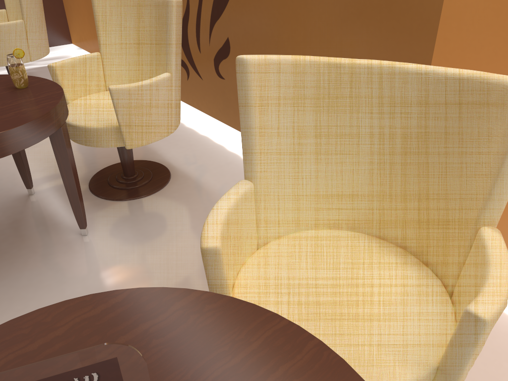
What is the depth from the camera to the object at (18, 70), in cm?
196.4
